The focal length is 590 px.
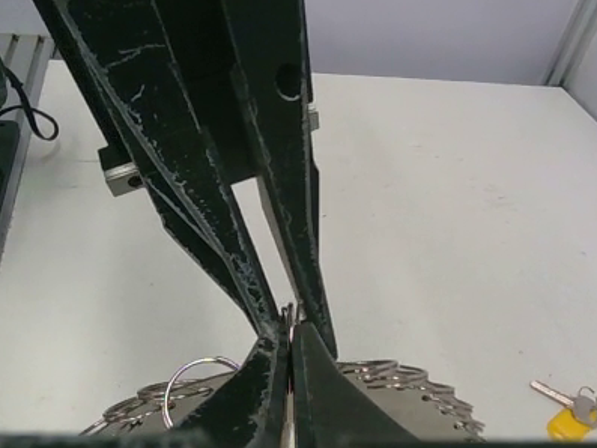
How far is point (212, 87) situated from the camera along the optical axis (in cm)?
17.2

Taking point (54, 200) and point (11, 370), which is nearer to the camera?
point (11, 370)

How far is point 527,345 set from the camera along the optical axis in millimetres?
462

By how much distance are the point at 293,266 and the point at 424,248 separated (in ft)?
1.276

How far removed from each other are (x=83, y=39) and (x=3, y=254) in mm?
374

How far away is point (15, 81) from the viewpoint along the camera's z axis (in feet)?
1.586

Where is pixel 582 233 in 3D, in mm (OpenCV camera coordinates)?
(287, 10, 590)

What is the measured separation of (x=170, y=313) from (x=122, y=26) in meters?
0.321

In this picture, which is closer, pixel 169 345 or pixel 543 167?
pixel 169 345

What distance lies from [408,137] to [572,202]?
7.57 inches

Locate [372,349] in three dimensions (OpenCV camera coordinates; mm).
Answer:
(55, 95, 435)

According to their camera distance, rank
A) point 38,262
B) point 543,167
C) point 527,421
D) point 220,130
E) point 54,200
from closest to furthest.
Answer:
point 220,130 < point 527,421 < point 38,262 < point 54,200 < point 543,167

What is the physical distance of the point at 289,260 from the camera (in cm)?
16.6

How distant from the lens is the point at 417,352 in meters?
0.440

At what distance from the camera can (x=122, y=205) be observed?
52.1 centimetres

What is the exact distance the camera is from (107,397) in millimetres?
373

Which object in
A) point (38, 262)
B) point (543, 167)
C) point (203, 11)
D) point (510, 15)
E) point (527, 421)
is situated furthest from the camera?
point (510, 15)

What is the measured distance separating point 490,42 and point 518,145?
22.6 cm

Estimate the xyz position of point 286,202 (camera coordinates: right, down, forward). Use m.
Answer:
(-0.003, -0.006, 0.161)

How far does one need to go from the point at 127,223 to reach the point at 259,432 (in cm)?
45.0

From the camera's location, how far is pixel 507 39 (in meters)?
0.865

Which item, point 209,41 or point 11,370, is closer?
point 209,41

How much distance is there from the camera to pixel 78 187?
0.532 metres
